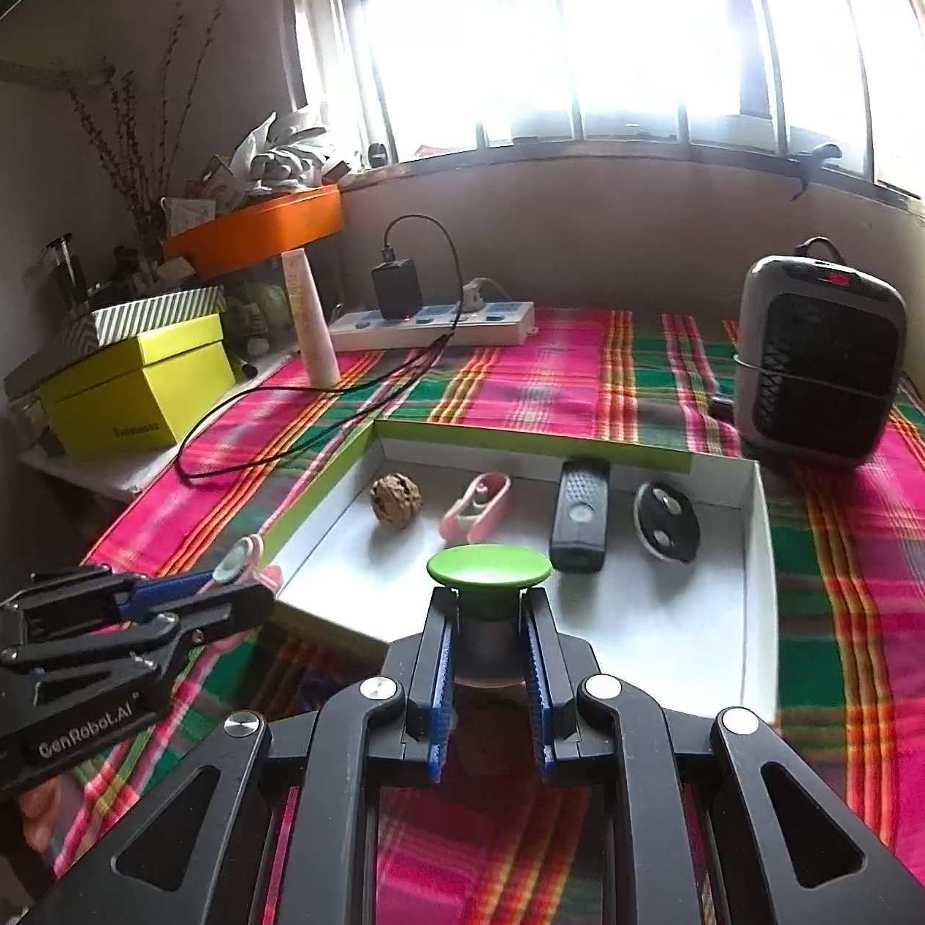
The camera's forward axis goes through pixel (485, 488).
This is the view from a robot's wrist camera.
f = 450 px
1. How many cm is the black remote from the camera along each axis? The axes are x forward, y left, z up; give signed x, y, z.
[20.5, -4.4, -2.6]
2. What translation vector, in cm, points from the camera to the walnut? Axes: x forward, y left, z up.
[24.5, 4.8, -0.5]
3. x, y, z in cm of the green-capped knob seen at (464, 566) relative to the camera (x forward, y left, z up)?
[11.5, 0.5, -2.0]
